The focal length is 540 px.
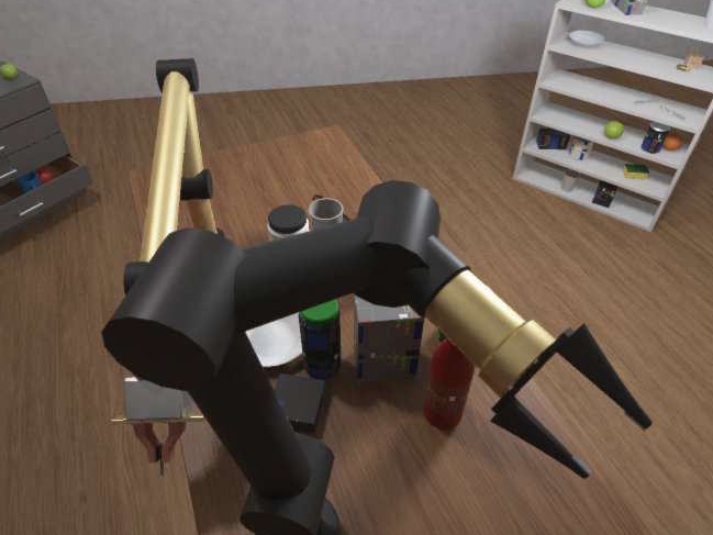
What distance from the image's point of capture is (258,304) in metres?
0.409

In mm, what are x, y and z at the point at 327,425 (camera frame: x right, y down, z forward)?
(-44, 243, 834)

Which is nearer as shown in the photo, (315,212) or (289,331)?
(289,331)

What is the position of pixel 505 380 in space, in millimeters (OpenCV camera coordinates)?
(119, 90, 436)

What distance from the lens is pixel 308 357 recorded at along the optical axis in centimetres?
85.6

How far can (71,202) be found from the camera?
8.389ft

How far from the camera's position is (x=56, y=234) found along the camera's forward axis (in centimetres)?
239.4

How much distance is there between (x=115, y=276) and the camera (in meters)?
2.210

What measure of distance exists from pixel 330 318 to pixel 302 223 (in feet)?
0.828

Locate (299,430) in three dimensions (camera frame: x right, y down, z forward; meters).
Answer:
(-0.087, 0.247, 0.825)

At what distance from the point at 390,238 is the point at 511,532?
49.0cm

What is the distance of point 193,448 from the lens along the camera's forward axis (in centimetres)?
80.5

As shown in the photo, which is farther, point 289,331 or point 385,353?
point 289,331

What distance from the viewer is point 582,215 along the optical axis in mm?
2494

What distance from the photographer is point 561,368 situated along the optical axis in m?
1.903

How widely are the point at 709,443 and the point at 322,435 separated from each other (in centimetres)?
147.4

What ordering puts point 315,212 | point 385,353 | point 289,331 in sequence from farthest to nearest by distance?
point 315,212
point 289,331
point 385,353

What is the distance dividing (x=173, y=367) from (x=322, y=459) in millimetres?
277

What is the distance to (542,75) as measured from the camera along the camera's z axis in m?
2.316

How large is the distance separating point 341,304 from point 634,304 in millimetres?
1557

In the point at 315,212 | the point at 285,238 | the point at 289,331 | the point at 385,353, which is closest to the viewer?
the point at 285,238

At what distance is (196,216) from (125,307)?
2.278 feet
